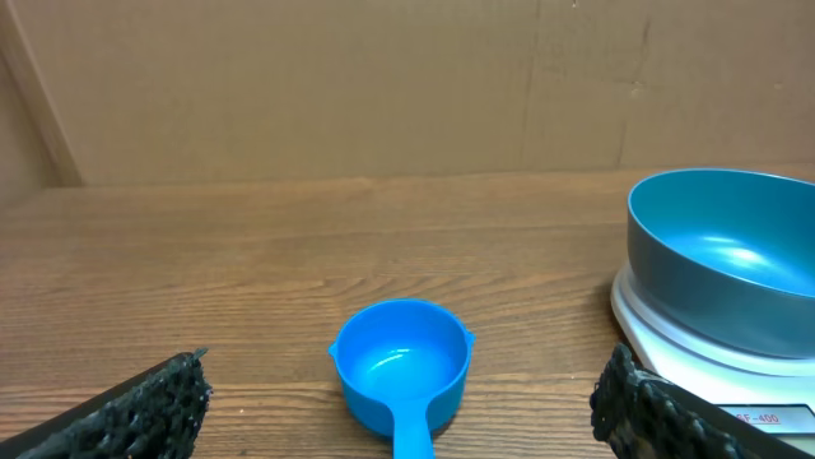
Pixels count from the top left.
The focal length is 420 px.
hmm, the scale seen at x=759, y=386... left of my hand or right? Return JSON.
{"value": "right"}
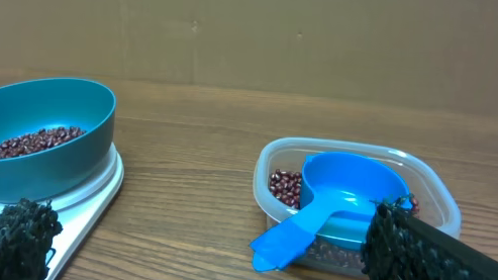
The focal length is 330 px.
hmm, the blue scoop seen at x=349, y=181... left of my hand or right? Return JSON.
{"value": "right"}
